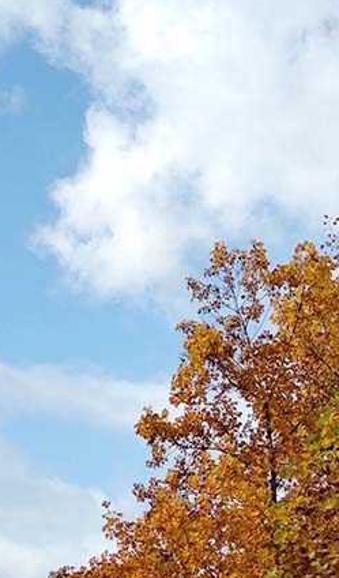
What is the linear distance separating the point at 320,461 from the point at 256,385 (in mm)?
6496

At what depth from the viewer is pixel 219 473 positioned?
20.3 m

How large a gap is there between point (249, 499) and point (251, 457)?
70 cm

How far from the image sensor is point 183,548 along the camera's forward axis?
20940mm

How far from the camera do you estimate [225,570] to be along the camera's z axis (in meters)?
20.6

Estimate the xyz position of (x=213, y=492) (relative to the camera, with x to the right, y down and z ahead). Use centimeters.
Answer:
(73, 342, 2068)

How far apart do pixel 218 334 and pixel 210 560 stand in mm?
3811

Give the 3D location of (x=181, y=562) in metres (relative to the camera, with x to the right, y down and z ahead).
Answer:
(0.21, 4.67, 21.10)

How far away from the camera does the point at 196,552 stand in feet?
67.6

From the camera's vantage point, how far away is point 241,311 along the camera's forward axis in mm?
21195

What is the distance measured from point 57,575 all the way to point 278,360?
20101 mm

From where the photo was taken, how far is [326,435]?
45.0 feet

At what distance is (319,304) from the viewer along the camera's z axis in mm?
20848

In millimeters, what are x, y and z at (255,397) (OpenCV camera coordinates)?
(1424, 1798, 20419)

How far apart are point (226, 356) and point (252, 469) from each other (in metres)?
1.94

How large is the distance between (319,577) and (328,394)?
267 inches

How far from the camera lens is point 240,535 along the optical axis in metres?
20.3

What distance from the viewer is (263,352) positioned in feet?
67.9
